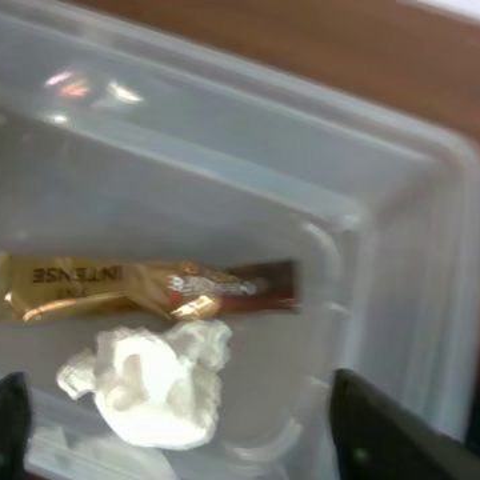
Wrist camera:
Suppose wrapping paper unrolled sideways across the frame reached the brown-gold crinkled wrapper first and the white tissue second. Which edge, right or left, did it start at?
left

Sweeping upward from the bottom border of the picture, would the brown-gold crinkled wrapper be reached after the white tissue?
yes

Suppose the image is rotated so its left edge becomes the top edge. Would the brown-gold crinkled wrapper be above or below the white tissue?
above

